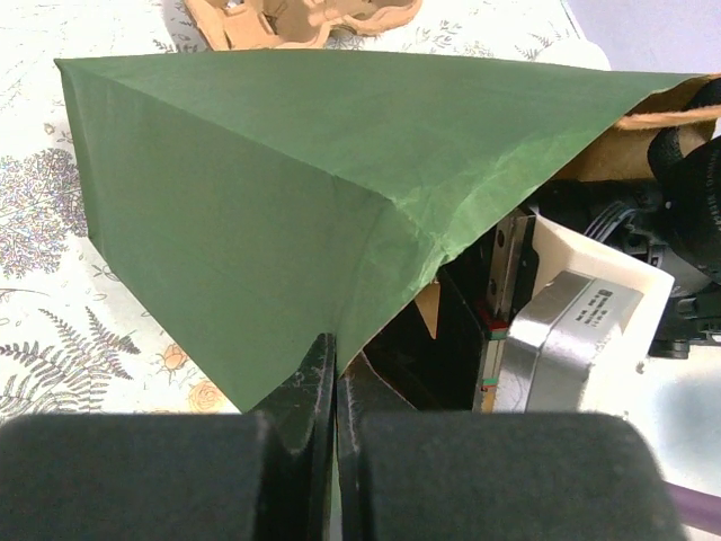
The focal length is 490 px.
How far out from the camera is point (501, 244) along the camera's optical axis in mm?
181

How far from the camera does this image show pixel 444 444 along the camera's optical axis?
3.3 cm

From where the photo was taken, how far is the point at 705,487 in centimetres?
60.9

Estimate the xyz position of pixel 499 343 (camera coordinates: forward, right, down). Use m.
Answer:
(0.183, 0.052, 0.027)

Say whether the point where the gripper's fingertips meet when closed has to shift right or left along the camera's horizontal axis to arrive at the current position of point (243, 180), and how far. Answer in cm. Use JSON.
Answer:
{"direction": "left", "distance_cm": 3.0}

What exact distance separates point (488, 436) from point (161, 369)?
35.8 cm

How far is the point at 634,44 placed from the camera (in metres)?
0.64

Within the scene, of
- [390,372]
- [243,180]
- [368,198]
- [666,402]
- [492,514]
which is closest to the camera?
[492,514]

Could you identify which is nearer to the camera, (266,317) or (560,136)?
(560,136)

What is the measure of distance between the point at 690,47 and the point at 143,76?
0.66m

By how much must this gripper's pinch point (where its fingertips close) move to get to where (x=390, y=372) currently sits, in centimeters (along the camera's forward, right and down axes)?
(7.1, 2.0, 2.6)

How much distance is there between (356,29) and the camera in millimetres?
420

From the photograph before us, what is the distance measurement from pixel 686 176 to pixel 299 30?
1.072ft

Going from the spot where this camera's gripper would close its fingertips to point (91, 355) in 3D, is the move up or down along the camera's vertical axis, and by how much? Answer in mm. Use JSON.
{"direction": "down", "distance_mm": 39}

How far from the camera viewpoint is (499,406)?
0.14 meters

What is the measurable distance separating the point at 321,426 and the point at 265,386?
4.09 inches

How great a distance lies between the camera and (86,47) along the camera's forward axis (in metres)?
0.35

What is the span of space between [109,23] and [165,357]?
0.26m

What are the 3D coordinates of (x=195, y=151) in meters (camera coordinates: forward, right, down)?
(0.171, -0.059, -0.042)

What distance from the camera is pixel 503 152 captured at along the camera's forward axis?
4.98 inches

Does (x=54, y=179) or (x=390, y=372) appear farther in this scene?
(x=54, y=179)

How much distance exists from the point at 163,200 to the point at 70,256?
18.1 cm

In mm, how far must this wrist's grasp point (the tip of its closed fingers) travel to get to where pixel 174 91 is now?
119

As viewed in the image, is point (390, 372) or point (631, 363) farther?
point (390, 372)

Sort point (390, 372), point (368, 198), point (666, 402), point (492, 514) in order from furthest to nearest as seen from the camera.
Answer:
point (666, 402), point (390, 372), point (368, 198), point (492, 514)

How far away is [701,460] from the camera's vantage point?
61.2 cm

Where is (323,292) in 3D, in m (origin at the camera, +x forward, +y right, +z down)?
(0.137, -0.010, 0.006)
